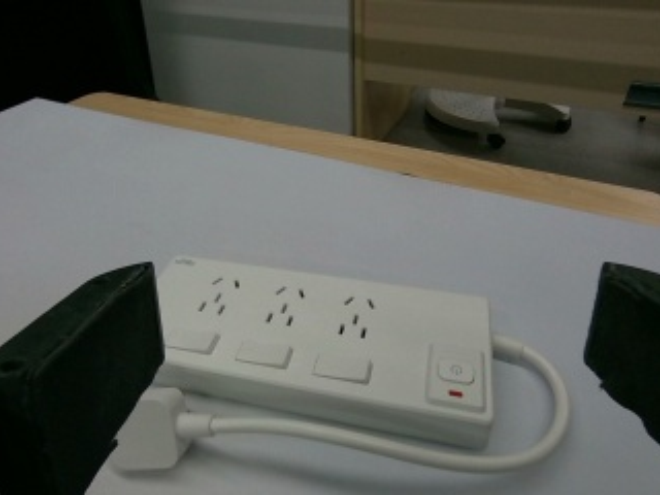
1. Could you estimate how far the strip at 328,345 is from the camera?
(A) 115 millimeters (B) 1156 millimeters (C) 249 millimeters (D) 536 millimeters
(C)
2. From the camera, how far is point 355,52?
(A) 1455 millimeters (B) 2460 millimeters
(A)
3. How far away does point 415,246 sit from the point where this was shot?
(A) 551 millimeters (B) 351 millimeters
(B)
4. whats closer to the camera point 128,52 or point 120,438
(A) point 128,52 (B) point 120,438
(B)
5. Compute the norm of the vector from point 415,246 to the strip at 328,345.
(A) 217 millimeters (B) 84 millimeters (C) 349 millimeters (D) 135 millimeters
(D)
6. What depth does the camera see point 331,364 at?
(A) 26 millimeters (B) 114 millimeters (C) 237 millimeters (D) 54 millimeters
(C)
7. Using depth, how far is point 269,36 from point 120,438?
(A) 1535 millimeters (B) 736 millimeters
(A)
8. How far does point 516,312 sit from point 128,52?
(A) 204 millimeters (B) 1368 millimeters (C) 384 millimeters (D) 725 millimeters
(B)
